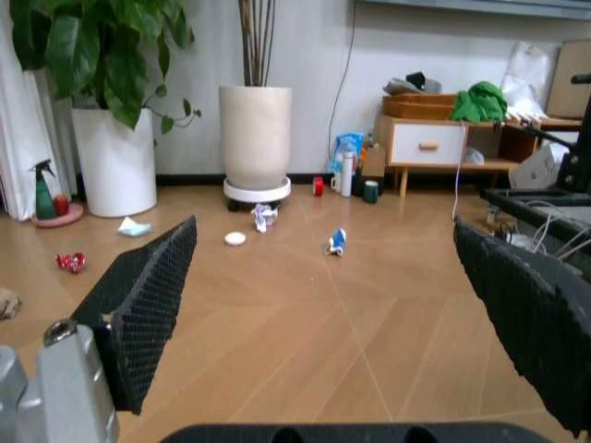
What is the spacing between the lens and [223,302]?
0.981 meters

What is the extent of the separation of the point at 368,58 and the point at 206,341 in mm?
1761

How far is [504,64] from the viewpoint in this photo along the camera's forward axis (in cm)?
210.0

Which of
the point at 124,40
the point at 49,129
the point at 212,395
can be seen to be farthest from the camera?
the point at 49,129

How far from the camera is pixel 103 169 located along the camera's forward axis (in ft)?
4.854

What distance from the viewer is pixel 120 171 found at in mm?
1507

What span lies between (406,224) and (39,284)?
1.593 meters

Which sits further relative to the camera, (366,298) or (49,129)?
(49,129)

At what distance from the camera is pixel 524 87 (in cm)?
208.1

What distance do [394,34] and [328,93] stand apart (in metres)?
0.528

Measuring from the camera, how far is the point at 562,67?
6.952 ft

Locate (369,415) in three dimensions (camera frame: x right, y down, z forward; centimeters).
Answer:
(16.9, 31.7, 65.4)

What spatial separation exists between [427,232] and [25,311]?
162.6 cm

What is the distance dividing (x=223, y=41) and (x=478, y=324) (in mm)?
1780

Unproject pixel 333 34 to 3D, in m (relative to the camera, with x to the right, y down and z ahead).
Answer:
(0.265, -0.930, 1.931)

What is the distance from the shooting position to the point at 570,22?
6.891 feet

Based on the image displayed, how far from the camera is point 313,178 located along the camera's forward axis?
84.12 inches

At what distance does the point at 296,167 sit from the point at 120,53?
1.158 m

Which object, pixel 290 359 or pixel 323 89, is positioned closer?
pixel 290 359

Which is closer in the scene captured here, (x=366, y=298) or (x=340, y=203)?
(x=366, y=298)

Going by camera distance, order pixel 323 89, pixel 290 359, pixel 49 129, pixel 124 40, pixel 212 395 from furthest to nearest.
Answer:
pixel 323 89, pixel 49 129, pixel 124 40, pixel 290 359, pixel 212 395

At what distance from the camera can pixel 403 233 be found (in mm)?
1472

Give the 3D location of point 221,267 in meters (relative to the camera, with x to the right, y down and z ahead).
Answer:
(-0.283, 0.126, 1.169)
